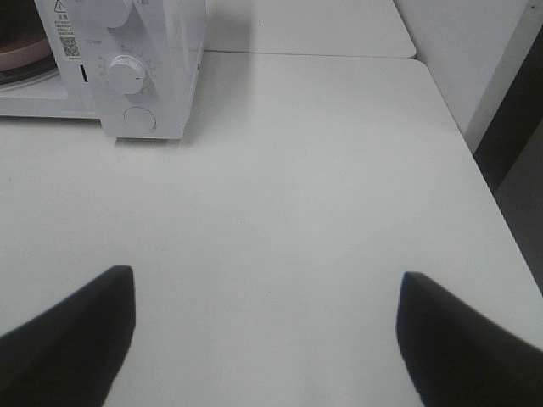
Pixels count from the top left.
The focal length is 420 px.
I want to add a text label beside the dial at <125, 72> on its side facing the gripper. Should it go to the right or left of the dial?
right
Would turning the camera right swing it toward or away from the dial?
away from
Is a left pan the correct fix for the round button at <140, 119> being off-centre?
yes
